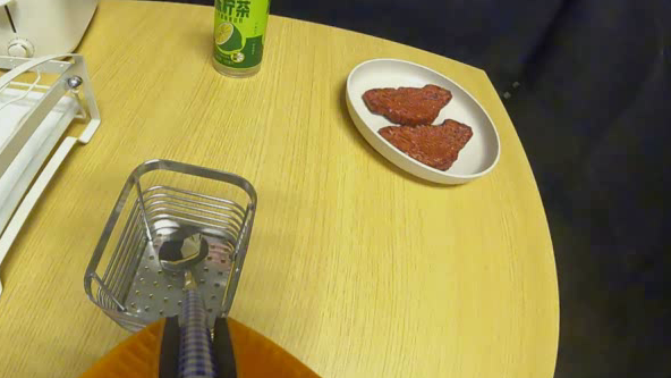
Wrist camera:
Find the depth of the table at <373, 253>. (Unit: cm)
31.7
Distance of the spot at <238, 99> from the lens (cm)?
38.4
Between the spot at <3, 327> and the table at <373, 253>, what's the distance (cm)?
30.6
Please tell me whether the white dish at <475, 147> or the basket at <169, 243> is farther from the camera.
white dish
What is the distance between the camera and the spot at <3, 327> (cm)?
17.1
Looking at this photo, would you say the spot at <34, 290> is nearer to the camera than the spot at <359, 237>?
Yes
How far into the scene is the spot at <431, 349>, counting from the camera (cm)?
28.2
